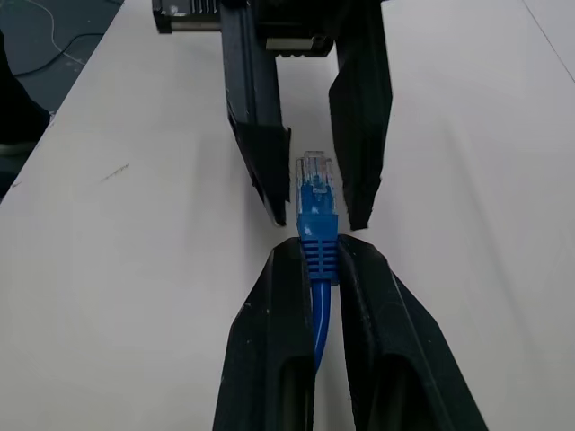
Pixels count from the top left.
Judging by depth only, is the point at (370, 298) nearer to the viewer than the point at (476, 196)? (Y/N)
Y
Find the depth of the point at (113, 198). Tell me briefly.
Somewhere near 17.6 centimeters.
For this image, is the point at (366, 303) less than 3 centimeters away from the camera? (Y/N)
N
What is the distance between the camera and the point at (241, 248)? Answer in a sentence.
It's roughly 17.2 centimeters from the lens.
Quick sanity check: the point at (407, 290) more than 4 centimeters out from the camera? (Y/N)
Y
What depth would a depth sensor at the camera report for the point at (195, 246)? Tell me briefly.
Looks like 16.9 centimeters.
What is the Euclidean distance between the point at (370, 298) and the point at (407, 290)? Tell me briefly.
Roughly 0.9 centimeters.
